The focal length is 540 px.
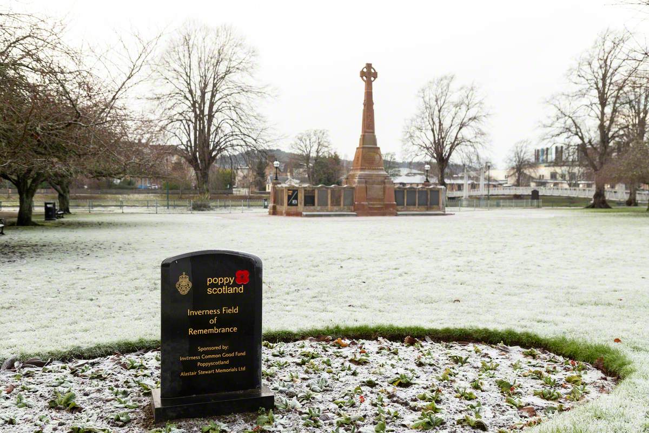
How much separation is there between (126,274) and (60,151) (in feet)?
17.4

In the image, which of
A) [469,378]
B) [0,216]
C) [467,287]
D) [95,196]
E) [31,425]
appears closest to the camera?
[31,425]

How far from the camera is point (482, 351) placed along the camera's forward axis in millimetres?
6027

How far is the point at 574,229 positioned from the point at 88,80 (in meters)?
20.0

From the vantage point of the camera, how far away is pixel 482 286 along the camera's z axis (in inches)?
374

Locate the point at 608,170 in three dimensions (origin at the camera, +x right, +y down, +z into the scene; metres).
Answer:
(20.28, -3.27, 38.91)

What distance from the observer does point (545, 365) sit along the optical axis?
5535mm

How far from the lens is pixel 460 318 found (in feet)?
23.3

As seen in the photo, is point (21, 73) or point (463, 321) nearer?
point (463, 321)

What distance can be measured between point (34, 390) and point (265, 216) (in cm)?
3291

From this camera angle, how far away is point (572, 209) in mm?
51875

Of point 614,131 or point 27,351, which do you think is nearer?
point 27,351

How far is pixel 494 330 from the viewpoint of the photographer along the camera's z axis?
6531mm

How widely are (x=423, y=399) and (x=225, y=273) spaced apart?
1.98 metres

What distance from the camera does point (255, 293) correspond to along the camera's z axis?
4.30 metres

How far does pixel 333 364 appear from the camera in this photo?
5500 millimetres

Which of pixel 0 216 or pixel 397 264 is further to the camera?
pixel 0 216

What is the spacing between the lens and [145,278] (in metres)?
10.2

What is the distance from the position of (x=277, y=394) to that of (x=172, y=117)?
138ft

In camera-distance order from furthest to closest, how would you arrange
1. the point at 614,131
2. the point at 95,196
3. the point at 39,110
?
the point at 95,196
the point at 614,131
the point at 39,110

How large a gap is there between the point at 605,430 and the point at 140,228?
23576mm

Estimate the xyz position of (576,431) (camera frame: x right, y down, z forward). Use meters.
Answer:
(1.73, 1.47, 3.74)

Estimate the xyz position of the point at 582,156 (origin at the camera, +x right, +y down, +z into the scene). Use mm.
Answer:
(24068, -5632, 50812)
